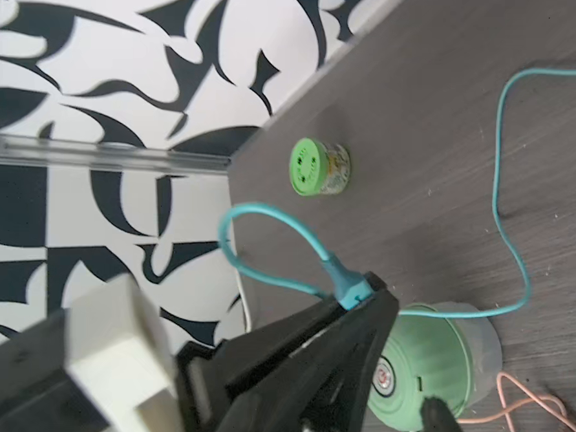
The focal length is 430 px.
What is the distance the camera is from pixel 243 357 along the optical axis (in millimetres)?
203

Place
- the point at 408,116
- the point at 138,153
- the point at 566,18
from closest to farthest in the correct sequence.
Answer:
the point at 566,18, the point at 408,116, the point at 138,153

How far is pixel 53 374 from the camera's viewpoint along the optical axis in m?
0.14

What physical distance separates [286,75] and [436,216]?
34.0 centimetres

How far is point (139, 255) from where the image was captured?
81.6 centimetres

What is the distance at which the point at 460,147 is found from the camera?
40.6cm

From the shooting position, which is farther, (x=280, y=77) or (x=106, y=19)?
(x=280, y=77)

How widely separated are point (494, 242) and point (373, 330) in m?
0.23

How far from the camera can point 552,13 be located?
32.2cm

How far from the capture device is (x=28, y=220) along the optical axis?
0.75 meters

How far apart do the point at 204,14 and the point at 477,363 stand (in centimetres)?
46.3

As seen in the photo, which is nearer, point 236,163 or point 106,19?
point 106,19

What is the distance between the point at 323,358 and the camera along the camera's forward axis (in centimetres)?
18.8

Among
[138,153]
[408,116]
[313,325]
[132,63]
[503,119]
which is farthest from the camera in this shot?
[138,153]

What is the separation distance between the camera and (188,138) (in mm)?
818

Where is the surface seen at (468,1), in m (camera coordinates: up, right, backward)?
(0.200, 0.180, -0.396)

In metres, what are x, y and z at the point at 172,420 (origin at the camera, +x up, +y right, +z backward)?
(-0.063, -0.037, -0.161)

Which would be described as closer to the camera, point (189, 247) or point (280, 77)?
point (280, 77)

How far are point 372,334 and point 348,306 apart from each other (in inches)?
0.67

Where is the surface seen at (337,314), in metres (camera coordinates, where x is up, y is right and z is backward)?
(-0.041, 0.024, -0.200)

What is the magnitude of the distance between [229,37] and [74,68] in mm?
205

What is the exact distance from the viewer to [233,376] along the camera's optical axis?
0.649 ft

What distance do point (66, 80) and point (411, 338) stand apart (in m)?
0.55
